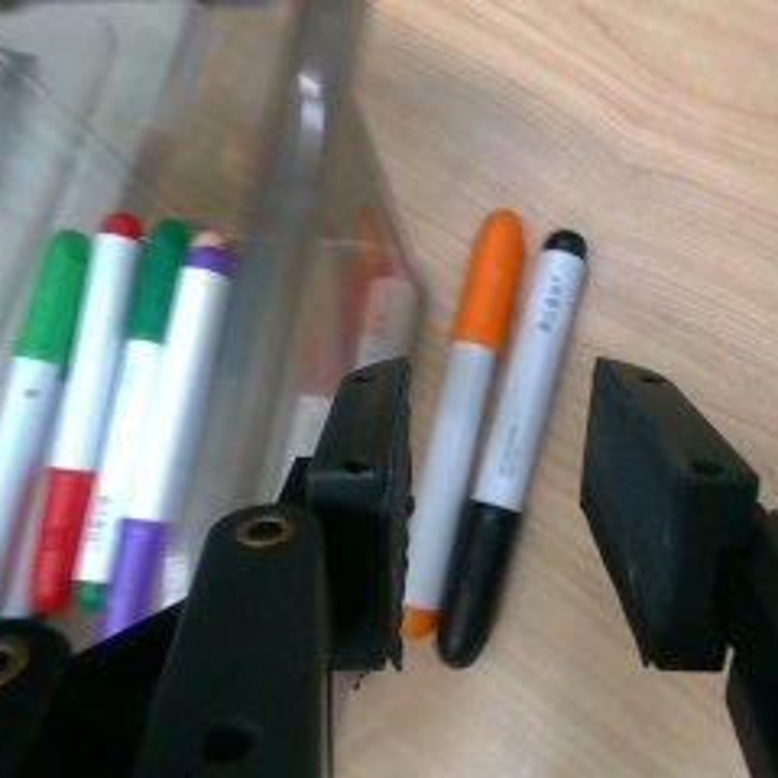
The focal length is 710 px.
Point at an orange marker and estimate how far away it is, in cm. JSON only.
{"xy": [494, 264], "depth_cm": 22.3}
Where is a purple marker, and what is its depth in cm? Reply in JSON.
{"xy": [205, 273], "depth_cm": 22.7}
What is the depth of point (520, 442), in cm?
20.9
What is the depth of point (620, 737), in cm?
19.6
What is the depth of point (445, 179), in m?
0.252
